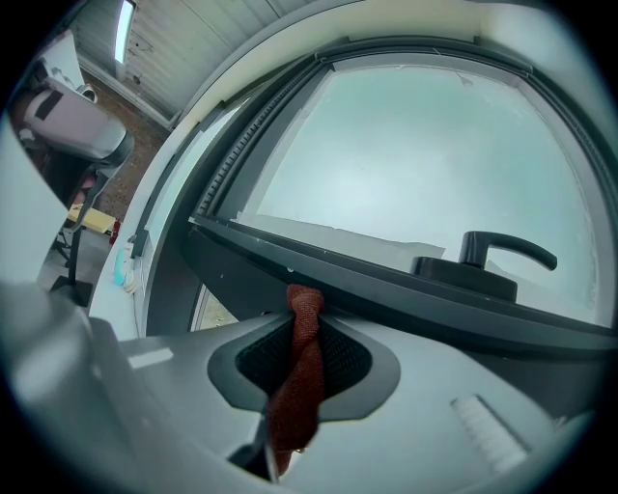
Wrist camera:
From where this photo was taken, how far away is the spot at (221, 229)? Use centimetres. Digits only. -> 17.8
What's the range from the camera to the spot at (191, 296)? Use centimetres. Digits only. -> 28.9
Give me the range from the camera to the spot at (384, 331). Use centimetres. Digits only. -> 6.8
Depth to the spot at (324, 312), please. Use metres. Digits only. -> 0.100
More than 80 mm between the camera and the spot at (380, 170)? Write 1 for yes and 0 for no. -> 1
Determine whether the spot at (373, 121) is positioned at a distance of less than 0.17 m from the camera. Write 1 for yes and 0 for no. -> 0
